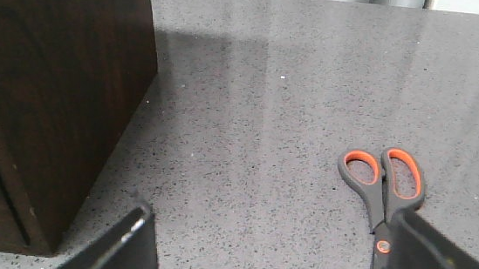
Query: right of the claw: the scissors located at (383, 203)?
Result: Yes
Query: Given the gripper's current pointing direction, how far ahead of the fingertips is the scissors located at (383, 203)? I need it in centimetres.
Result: 21.9
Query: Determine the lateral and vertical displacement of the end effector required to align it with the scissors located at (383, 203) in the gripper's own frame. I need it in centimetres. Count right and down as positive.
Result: (9.2, 12.4)
